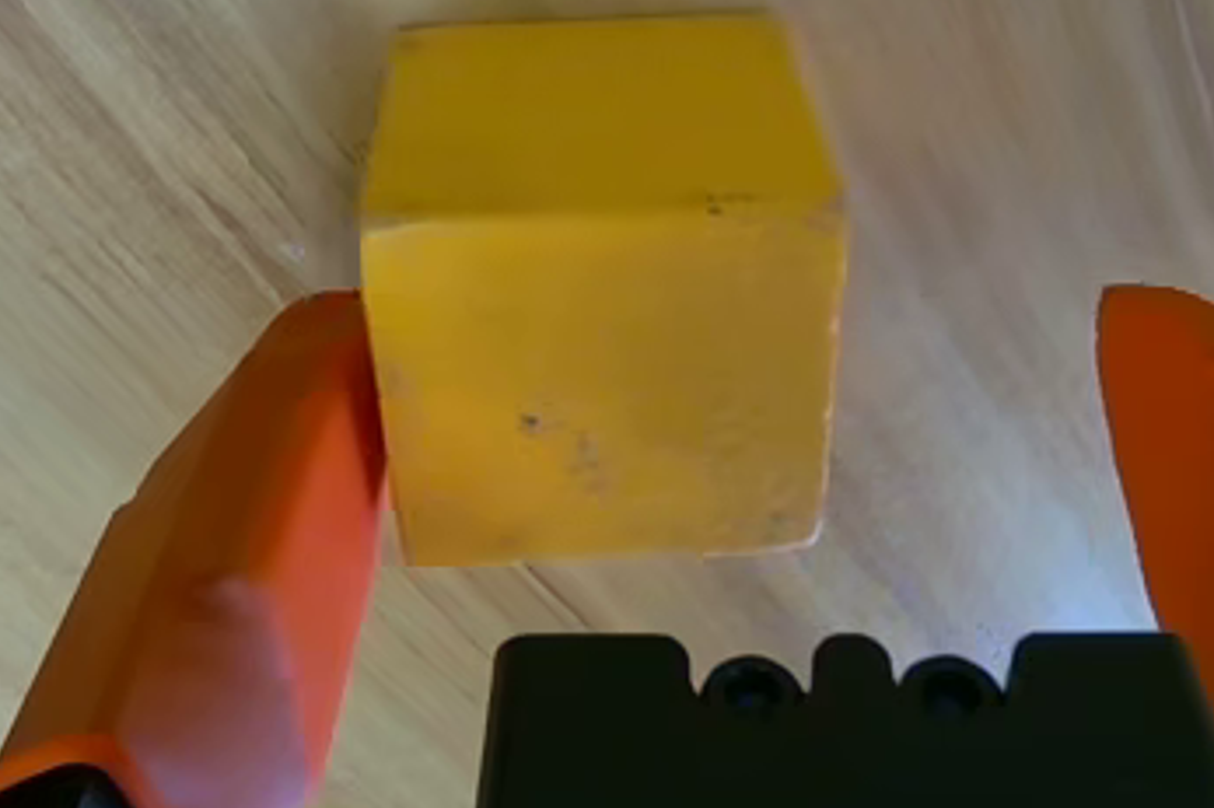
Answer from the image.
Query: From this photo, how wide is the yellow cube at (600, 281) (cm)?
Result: Close to 3.9 cm.
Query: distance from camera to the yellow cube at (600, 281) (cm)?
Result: It's about 11.2 cm away.
